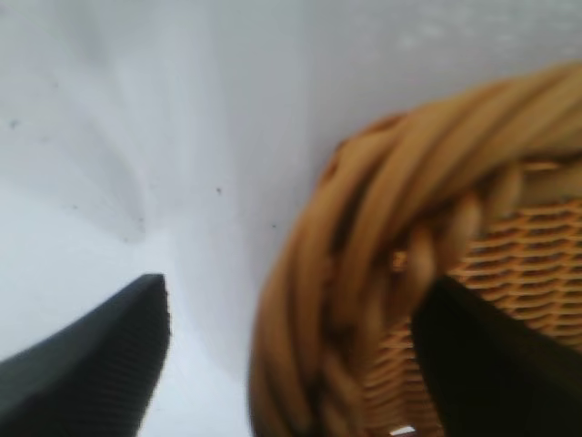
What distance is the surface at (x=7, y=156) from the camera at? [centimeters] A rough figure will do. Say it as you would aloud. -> Thirteen centimetres.
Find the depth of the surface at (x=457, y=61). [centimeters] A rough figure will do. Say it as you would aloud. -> Sixteen centimetres.
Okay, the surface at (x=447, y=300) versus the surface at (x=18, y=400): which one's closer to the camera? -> The surface at (x=18, y=400).
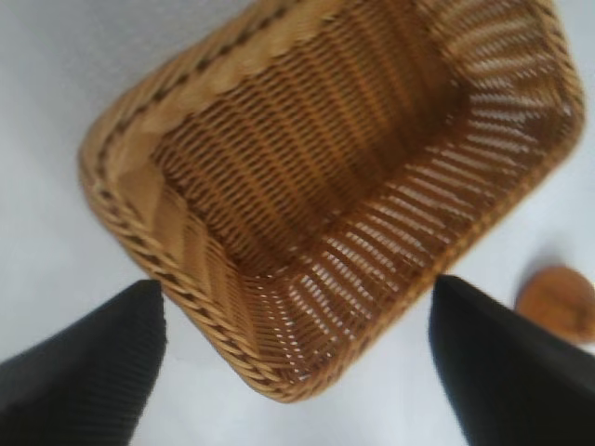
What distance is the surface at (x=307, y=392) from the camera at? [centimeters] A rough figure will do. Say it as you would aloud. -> Twenty-six centimetres.
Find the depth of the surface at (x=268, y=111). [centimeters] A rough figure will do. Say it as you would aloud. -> Thirty-two centimetres.
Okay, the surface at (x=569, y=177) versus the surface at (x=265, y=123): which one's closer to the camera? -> The surface at (x=265, y=123).
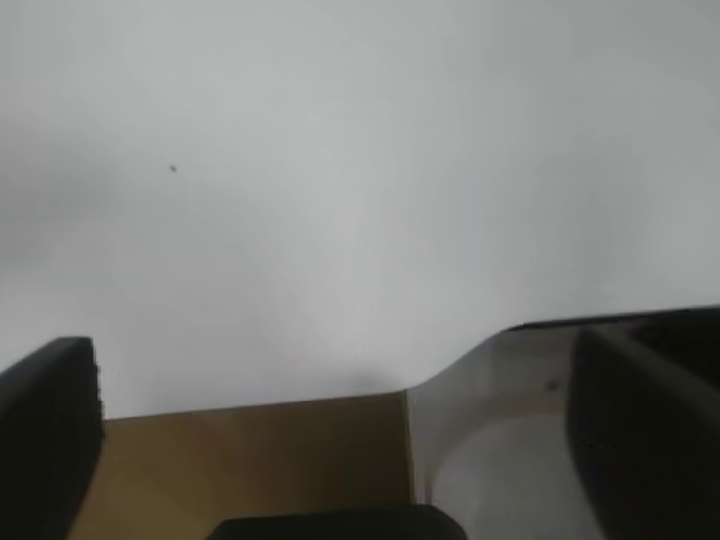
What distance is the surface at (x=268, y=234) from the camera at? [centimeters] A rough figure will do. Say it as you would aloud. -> Twenty-eight centimetres.
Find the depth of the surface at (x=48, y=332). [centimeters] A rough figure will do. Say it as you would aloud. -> Twenty-nine centimetres.
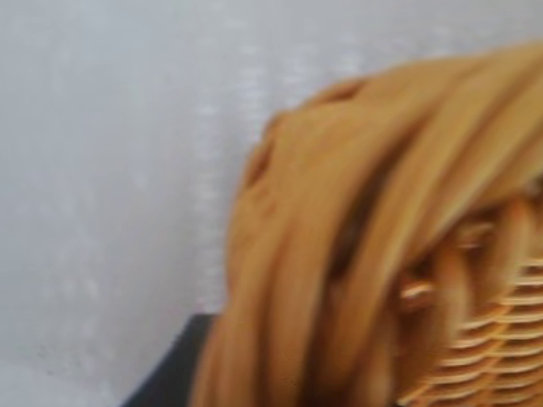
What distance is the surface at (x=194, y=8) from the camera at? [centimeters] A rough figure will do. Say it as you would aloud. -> Sixteen centimetres.
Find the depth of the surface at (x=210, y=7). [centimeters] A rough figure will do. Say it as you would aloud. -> Sixteen centimetres.
